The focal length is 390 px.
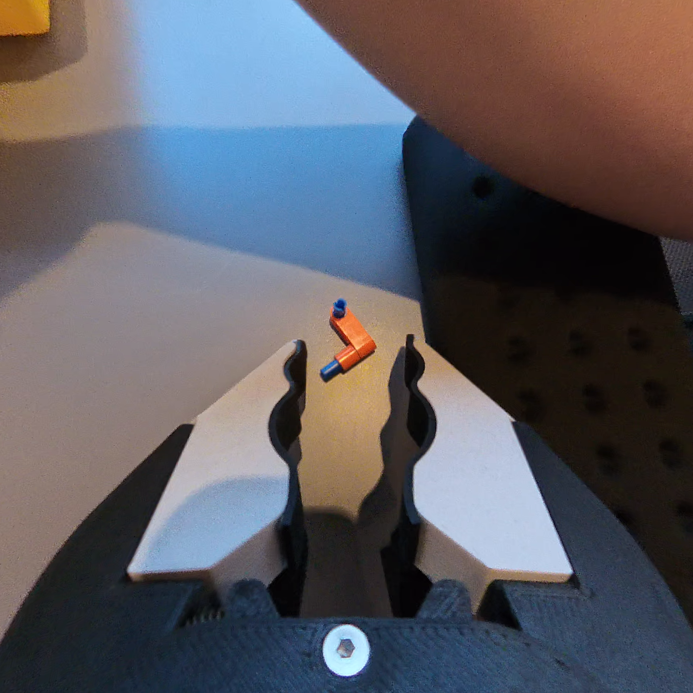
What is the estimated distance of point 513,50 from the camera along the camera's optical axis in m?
0.092

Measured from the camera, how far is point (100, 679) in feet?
0.150

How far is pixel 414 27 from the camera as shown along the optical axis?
0.096 m

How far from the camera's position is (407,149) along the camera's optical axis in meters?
0.175

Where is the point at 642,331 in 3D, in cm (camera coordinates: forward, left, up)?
(14.4, -11.2, 0.4)

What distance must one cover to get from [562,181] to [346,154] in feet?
0.326

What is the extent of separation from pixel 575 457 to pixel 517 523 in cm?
8.1

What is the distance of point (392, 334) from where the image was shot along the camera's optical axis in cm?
16.4

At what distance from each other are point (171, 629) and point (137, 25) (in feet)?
0.837

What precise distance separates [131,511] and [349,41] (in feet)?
0.409

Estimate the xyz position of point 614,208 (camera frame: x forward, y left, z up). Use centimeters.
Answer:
(12.6, -8.6, 4.3)

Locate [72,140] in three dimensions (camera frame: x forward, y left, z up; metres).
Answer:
(0.185, 0.119, 0.088)

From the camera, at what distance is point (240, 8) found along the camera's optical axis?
0.210 metres

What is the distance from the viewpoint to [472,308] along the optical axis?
14.6 centimetres

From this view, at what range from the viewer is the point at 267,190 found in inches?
7.14

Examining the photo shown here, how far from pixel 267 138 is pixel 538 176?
12.2 cm

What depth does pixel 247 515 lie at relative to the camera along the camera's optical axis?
7.0 centimetres
